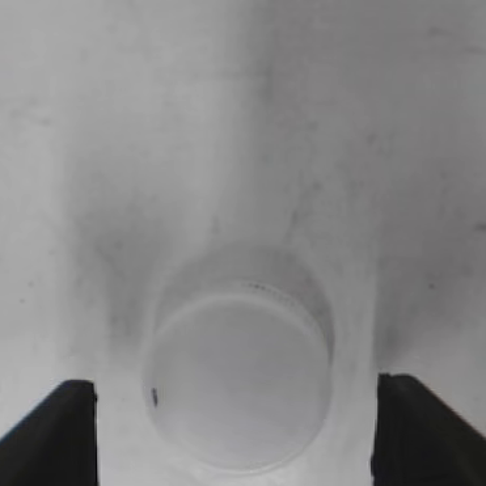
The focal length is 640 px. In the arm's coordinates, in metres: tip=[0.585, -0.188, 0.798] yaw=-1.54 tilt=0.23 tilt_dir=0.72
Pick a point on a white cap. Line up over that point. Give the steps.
White cap: pixel (236, 381)
Going straight down, the gripper lands at: (247, 386)
Offset right in the image ≈ -0.002 m
Offset up in the image ≈ 0.001 m
Image right, in the arm's axes = (cos(yaw), sin(yaw)) = (cos(-1.54), sin(-1.54)) = (0.031, -1.000)
Image up, in the arm's axes = (-sin(yaw), cos(yaw)) = (1.000, 0.031)
Move = offset right × image right + offset up × image up = -0.002 × (0.031, -1.000) + 0.001 × (1.000, 0.031) = (0.001, 0.002) m
New position = tip + move = (0.585, -0.188) + (0.001, 0.002) = (0.586, -0.186) m
Distance to move = √(0.001² + 0.002²) = 0.002 m
Lined up already (within 0.02 m)? 0.002 < 0.02, so yes
